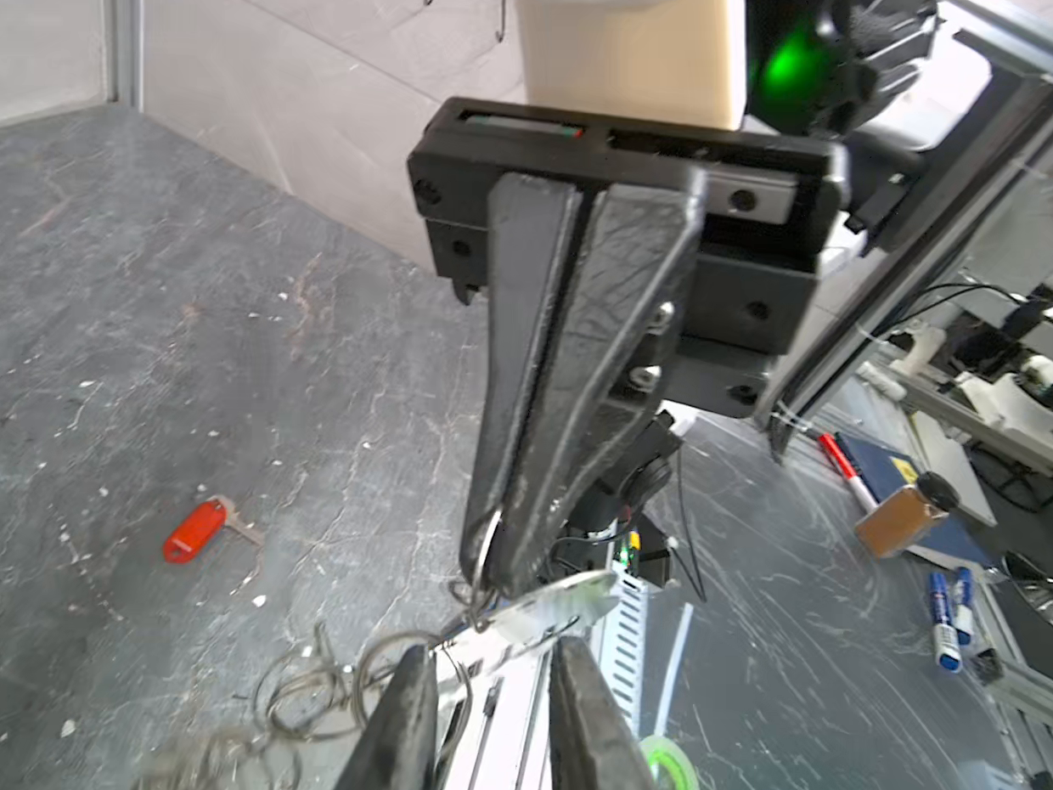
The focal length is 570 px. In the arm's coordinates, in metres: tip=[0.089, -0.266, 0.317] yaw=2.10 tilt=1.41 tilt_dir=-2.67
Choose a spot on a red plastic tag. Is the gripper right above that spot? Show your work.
Red plastic tag: pixel (195, 532)
Spot straight below the gripper: below the image
Offset right in the image ≈ -0.117 m
Offset up in the image ≈ 0.211 m
Image right, in the arm's axes = (cos(yaw), sin(yaw)) = (cos(2.10), sin(2.10)) = (-0.505, 0.863)
Image up, in the arm's axes = (-sin(yaw), cos(yaw)) = (-0.863, -0.505)
Move = offset right * image right + offset up * image up = -0.117 * (-0.505, 0.863) + 0.211 * (-0.863, -0.505) = (-0.123, -0.208) m
Target = tip + move = (0.089, -0.266) + (-0.123, -0.208) = (-0.034, -0.474) m
Distance to move = sqrt((-0.123)^2 + (-0.208)^2) = 0.242 m
Lined up (within 0.02 m)? 0.242 >= 0.02, so no
